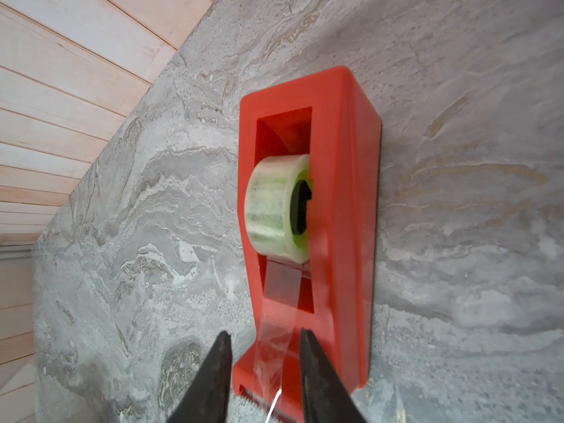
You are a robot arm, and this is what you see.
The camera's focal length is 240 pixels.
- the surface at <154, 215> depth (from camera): 29.2 cm.
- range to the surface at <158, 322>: 27.8 cm.
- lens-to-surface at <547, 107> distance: 11.5 cm.
